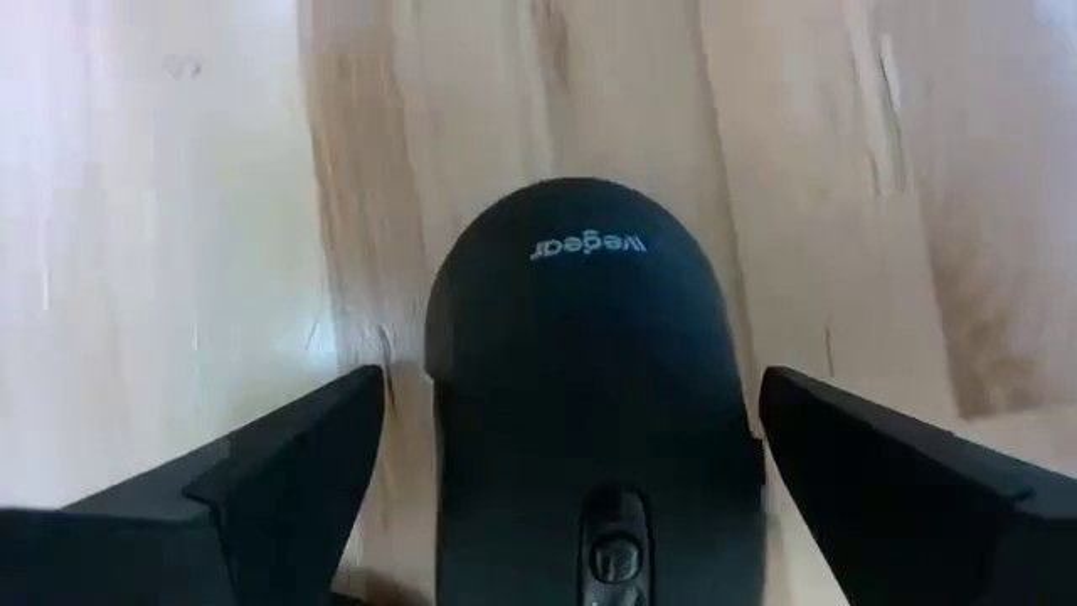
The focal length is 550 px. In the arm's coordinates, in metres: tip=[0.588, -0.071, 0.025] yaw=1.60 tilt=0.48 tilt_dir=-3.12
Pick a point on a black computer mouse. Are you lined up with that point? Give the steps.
Black computer mouse: pixel (586, 352)
Spot straight below the gripper: (590, 395)
Error right in the image ≈ -0.002 m
Error up in the image ≈ 0.007 m
Image right, in the arm's axes = (cos(yaw), sin(yaw)) = (cos(1.60), sin(1.60)) = (-0.029, 1.000)
Image up, in the arm's axes = (-sin(yaw), cos(yaw)) = (-1.000, -0.029)
Move = error right × image right + error up × image up = -0.002 × (-0.029, 1.000) + 0.007 × (-1.000, -0.029) = (-0.007, -0.002) m
Target = tip + move = (0.588, -0.071) + (-0.007, -0.002) = (0.581, -0.073) m
Length of the move = √((-0.007)² + (-0.002)²) = 0.007 m
Lined up (within 0.02 m)? 0.007 < 0.02, so yes
